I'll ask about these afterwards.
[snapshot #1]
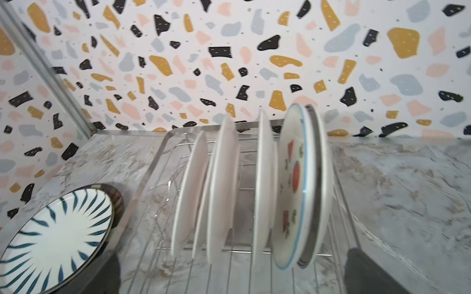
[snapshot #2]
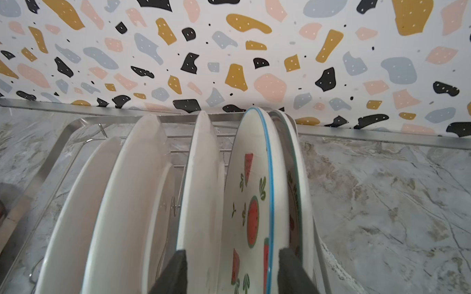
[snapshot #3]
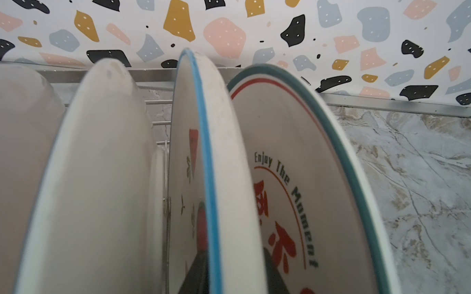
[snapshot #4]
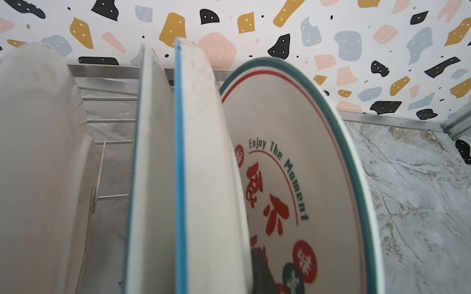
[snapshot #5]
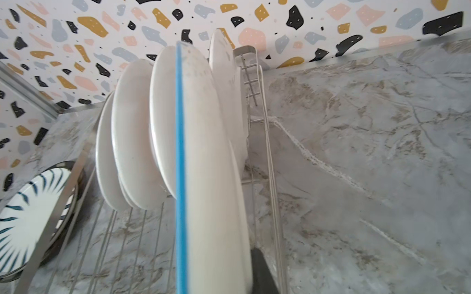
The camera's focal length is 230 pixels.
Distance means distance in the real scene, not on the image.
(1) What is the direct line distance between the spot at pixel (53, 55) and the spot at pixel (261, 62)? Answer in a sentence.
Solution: Between the spot at pixel (53, 55) and the spot at pixel (261, 62), the distance is 21 inches.
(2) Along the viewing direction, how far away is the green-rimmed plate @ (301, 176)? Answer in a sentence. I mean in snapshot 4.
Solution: From where the picture was taken, the green-rimmed plate @ (301, 176) is about 4 inches away.
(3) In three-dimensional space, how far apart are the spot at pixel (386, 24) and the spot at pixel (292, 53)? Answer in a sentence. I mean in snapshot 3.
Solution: The distance from the spot at pixel (386, 24) to the spot at pixel (292, 53) is 5 inches.
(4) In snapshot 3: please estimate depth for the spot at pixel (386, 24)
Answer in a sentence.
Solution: The spot at pixel (386, 24) sits 11 inches from the camera.
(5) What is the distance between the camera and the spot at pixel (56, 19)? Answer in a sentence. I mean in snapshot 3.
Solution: Seen from the camera, the spot at pixel (56, 19) lies at a depth of 11 inches.
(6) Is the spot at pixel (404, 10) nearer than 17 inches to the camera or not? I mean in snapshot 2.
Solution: yep
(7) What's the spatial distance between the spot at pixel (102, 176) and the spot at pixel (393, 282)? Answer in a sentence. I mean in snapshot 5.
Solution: The spot at pixel (393, 282) lies at a distance from the spot at pixel (102, 176) of about 13 inches.
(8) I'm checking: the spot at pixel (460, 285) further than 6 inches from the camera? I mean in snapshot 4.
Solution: yep
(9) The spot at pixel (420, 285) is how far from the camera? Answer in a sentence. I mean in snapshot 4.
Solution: The spot at pixel (420, 285) appears at a camera distance of 11 inches.
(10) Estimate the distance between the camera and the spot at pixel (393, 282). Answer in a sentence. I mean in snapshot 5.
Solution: The depth of the spot at pixel (393, 282) is 10 inches.
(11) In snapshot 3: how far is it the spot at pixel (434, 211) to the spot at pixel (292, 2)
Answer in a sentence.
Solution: The spot at pixel (434, 211) and the spot at pixel (292, 2) sit about 12 inches from each other.
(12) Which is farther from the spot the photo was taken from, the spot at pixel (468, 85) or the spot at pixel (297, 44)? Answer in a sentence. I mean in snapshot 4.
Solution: Depth comparison of the spot at pixel (468, 85) and the spot at pixel (297, 44): the farther is the spot at pixel (468, 85).
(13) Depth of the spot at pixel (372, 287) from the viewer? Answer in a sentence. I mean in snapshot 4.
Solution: Measured from the camera, the spot at pixel (372, 287) is 3 inches away.
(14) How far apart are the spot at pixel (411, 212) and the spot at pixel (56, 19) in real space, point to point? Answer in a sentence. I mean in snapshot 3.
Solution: The Euclidean distance from the spot at pixel (411, 212) to the spot at pixel (56, 19) measures 20 inches.
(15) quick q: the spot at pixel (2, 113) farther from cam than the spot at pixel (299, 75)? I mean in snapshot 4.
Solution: nope
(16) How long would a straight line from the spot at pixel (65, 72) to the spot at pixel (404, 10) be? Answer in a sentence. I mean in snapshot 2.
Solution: The real-world distance between the spot at pixel (65, 72) and the spot at pixel (404, 10) is approximately 23 inches.
